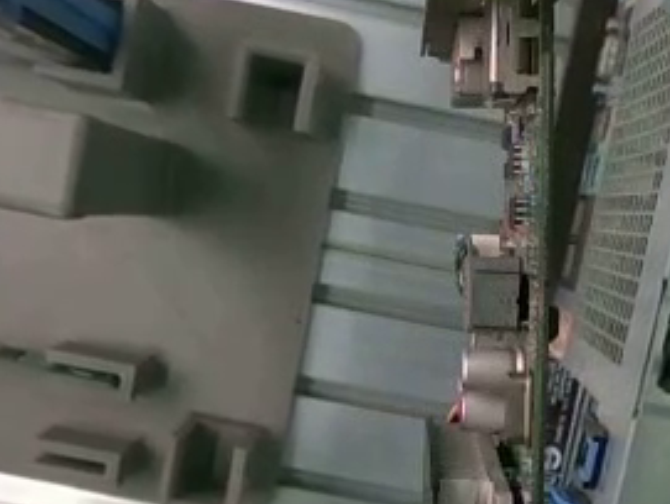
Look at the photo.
Find the distance between the surface at [644, 297] and the camera. [cm] Round it. Answer in JSON. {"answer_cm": 25}
Which is further off, the surface at [626, 357] or the surface at [265, 310]? Answer in JSON. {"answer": "surface at [265, 310]"}
Give me the depth of the surface at [503, 433]. [cm] Round it. Answer in JSON. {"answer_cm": 15}
Give the 3D distance separating the surface at [265, 310] and the surface at [503, 433]. [cm] Round it. Answer in JSON. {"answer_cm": 26}
